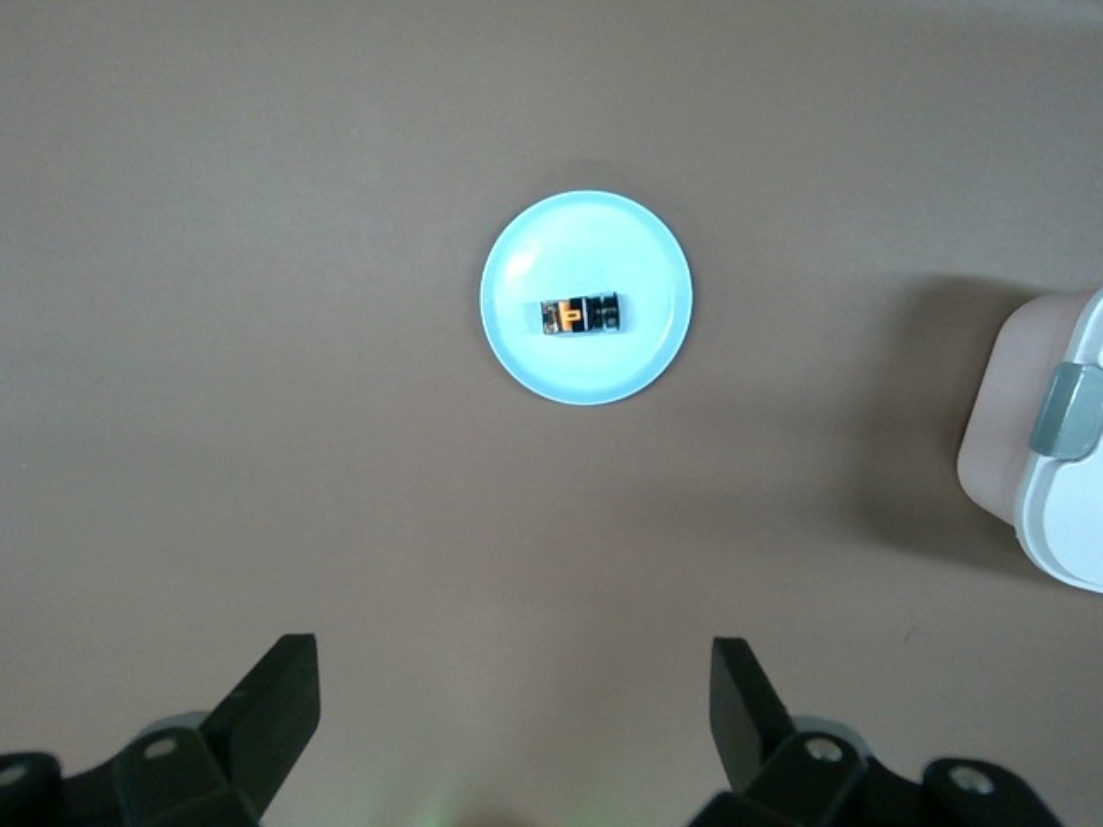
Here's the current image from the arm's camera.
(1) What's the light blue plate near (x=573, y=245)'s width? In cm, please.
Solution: Somewhere near 18.6 cm.
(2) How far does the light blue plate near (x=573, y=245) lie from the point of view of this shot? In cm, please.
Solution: Maybe 59.4 cm.
